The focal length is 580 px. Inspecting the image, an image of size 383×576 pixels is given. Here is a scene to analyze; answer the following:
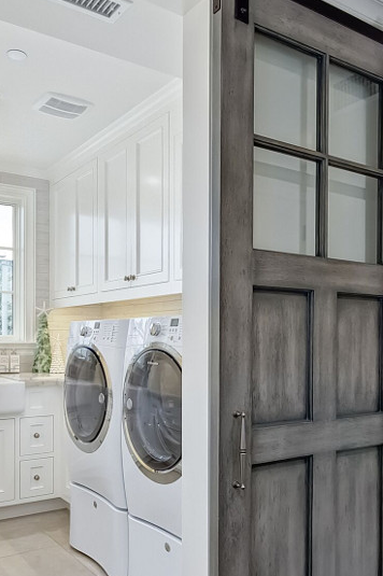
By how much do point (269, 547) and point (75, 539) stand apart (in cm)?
171

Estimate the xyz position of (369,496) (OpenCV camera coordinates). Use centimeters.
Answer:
(67, 79, 216)

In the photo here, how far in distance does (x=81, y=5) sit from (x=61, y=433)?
110 inches

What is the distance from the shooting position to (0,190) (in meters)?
4.39

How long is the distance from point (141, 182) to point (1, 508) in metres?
2.32

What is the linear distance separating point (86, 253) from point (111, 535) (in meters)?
1.85

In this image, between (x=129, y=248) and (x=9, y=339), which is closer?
(x=129, y=248)

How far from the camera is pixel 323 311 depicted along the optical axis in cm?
202

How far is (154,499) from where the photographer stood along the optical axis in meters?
2.48

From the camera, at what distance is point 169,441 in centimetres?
247

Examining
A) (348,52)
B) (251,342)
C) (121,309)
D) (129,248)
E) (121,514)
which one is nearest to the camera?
(251,342)

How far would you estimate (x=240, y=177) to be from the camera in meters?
1.83

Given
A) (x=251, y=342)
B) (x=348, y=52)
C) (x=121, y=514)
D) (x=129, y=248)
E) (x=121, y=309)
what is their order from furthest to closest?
(x=121, y=309) > (x=129, y=248) > (x=121, y=514) > (x=348, y=52) > (x=251, y=342)

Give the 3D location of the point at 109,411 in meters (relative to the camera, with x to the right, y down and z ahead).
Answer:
(-0.41, 0.61, 2.84)

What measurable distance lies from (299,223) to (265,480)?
87cm

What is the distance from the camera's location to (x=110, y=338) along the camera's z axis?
2.88 meters

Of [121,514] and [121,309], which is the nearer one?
[121,514]

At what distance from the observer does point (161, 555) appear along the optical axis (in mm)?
2415

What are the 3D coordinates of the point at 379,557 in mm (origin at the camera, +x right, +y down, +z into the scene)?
(721, 1034, 2172)

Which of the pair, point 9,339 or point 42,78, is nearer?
point 42,78

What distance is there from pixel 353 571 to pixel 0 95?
2850mm

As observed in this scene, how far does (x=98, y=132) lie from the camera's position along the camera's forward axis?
372 centimetres

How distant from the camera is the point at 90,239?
3.86 metres
